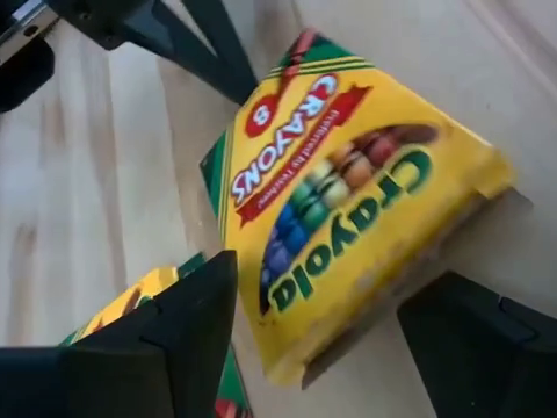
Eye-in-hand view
- Looking at this photo, would you say the surface at 519,302 is nearer to the camera than the surface at 92,243? (yes/no)
- yes
- What is the depth value of the surface at 298,231? Say it as you would aloud.
- ten centimetres
- which is deeper the surface at 165,132 or the surface at 511,117
- the surface at 165,132
- Which sits further from the lens, the surface at 136,239 or the surface at 445,207?
- the surface at 136,239
- How much is the distance from the surface at 298,231 to the surface at 519,302? Say it as you would aloud.
- five centimetres
- The surface at 511,117 and the surface at 92,243: distance? Say it as you would aloud.
- seventeen centimetres
